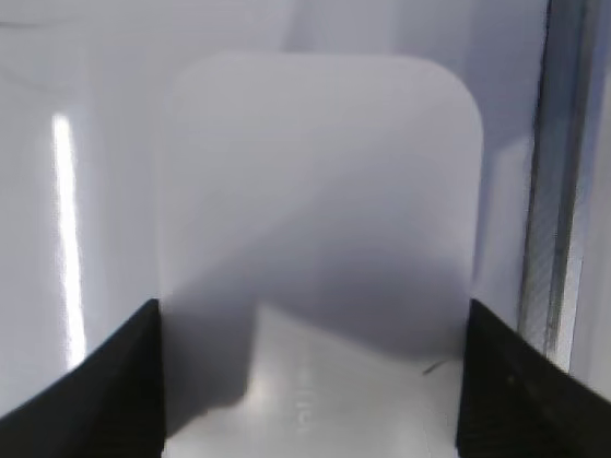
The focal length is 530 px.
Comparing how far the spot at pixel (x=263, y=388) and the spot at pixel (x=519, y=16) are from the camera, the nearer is the spot at pixel (x=263, y=388).
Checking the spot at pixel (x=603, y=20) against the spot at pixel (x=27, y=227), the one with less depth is the spot at pixel (x=603, y=20).
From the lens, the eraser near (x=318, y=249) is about 10.6 centimetres away.
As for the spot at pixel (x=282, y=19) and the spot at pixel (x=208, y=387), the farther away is the spot at pixel (x=282, y=19).
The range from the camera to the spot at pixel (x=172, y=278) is 10.8 centimetres.
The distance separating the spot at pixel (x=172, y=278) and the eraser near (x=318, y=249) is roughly 3.0 centimetres.
